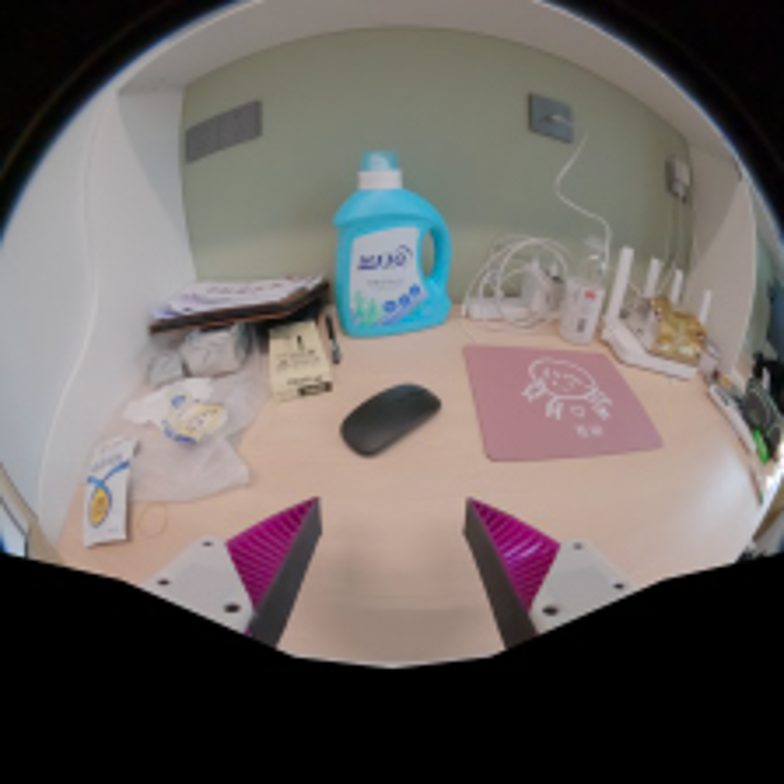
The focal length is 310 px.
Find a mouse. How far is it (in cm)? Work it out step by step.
Position in the image: (383, 421)
Opposite edges: (377, 398), (402, 436)
Size in the image = √((402 − 377)² + (436 − 398)²) = 45 px
Actual size ≈ 4.7 cm
Depth = focal length × actual size ÷ size in the image = 310 × 4.7 ÷ 45 = 32.4 cm
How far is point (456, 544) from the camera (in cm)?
21.6
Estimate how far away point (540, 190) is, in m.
0.409
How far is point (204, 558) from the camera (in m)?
0.081
